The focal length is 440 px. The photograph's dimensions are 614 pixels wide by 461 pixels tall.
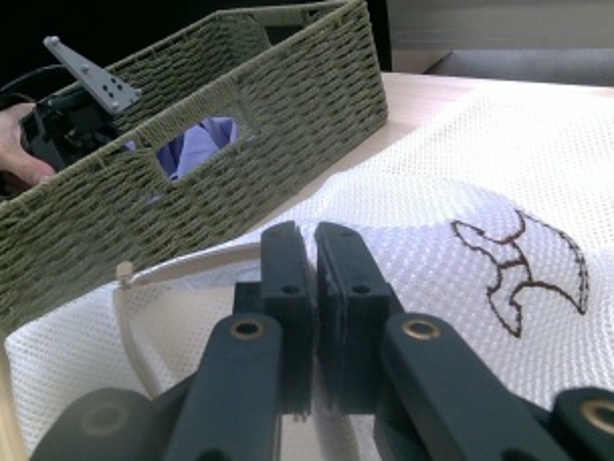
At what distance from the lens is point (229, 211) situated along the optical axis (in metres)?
0.355

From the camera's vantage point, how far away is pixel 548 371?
0.642 ft

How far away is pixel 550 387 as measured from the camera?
19.4cm

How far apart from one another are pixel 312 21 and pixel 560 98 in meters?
0.228

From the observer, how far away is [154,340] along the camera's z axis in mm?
147

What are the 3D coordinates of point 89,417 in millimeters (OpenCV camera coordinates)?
(-28, 24, 54)

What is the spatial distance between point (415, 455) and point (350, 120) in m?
0.369

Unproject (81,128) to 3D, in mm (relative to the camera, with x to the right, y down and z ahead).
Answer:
(-199, -90, 370)

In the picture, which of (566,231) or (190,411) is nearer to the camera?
(190,411)

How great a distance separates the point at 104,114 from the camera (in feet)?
1.239

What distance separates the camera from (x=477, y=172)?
33.3cm

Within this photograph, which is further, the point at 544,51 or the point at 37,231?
the point at 544,51

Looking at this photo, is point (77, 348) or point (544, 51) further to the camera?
point (544, 51)

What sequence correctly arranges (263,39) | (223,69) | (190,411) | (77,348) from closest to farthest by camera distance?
(190,411), (77,348), (263,39), (223,69)

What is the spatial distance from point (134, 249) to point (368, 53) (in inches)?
10.45

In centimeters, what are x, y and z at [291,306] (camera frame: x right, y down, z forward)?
(-0.3, 1.4, 7.9)

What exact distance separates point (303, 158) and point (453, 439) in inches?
13.75

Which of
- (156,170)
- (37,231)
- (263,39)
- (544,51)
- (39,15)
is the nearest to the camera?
(37,231)

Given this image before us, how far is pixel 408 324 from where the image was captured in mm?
75

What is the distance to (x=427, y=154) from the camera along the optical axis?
0.368 metres

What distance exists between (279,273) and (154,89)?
0.516 m

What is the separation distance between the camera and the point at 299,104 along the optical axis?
37.1cm

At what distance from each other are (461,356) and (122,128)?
1.748ft
